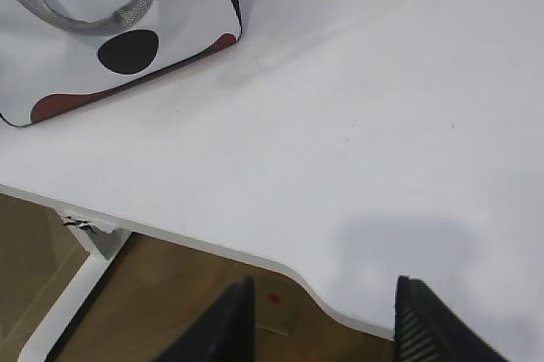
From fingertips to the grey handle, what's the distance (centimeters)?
~37.6 cm

